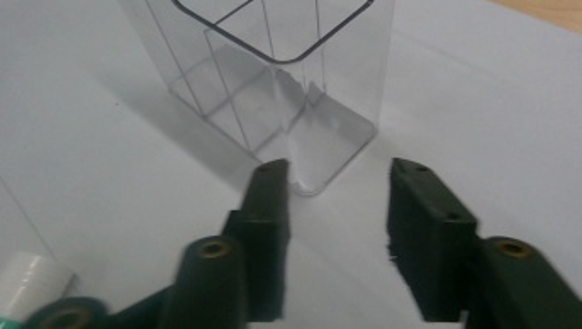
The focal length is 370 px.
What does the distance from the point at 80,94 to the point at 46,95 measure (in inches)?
0.95

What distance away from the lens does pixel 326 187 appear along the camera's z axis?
0.608 ft

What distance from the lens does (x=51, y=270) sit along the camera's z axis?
0.524ft

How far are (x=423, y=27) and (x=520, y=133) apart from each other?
0.319 feet

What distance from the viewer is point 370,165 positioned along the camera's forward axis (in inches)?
7.48

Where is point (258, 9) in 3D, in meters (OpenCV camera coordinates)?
(-0.018, -0.086, 0.207)

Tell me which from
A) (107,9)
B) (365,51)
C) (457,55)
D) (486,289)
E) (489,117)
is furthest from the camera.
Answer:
(107,9)

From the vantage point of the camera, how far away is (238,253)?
2.69 inches

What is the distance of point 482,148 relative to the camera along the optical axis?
7.38 inches

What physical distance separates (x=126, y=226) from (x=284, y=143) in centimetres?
9.7

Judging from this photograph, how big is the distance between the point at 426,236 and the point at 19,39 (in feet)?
1.101

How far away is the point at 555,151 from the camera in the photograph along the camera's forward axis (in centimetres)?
18.1

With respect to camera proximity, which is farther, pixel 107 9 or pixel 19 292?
pixel 107 9

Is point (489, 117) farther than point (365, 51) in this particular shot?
Yes

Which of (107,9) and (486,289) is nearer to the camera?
(486,289)

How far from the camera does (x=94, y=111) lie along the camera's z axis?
237 mm

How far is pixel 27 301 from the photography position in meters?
0.151

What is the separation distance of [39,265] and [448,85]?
22.4 centimetres

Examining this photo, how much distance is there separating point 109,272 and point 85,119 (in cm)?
10.6

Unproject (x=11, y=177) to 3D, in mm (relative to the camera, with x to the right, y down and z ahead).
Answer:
(-159, 7, 215)

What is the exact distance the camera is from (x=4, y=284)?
0.152m

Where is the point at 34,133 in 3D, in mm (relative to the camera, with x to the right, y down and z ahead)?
(-157, -19, 233)

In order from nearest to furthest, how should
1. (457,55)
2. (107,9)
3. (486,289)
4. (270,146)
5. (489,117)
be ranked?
1. (486,289)
2. (270,146)
3. (489,117)
4. (457,55)
5. (107,9)
